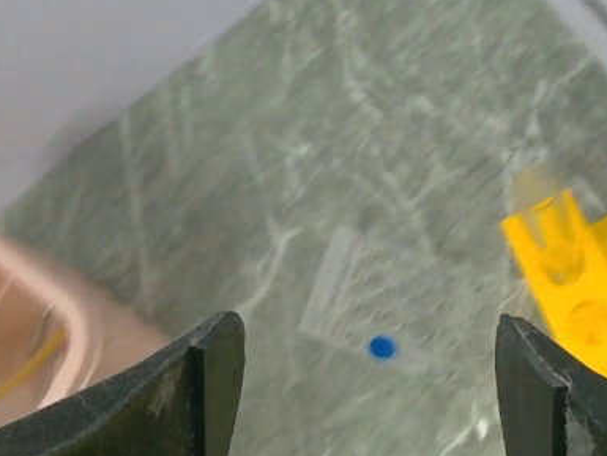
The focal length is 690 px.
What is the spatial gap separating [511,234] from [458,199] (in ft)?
0.392

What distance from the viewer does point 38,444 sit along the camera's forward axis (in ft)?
0.276

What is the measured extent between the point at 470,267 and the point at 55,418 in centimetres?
37.2

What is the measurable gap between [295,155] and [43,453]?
0.455 meters

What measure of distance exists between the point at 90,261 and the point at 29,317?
64 mm

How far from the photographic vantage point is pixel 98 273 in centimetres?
58.2

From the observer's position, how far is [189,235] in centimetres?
55.0

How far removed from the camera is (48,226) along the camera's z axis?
0.623 metres

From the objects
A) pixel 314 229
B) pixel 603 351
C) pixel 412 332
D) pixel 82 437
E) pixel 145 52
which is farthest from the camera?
pixel 145 52

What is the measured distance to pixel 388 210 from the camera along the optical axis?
18.78 inches

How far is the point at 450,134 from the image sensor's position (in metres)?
0.472

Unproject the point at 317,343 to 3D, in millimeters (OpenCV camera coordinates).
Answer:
(11, 80, 474)

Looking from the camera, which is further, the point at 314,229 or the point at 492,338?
the point at 314,229

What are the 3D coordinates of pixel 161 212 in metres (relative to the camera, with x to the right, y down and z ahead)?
(-0.111, -0.012, 0.570)

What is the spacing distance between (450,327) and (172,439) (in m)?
0.344

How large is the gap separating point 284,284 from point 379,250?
0.076 meters

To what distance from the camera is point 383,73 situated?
1.676ft

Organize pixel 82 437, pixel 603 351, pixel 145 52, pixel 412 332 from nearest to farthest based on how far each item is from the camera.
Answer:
pixel 82 437 < pixel 603 351 < pixel 412 332 < pixel 145 52

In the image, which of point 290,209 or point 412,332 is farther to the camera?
point 290,209

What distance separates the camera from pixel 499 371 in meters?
0.135

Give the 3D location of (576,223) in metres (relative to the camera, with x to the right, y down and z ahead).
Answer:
(0.135, -0.002, 0.325)

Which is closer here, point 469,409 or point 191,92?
point 469,409

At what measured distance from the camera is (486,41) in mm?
479
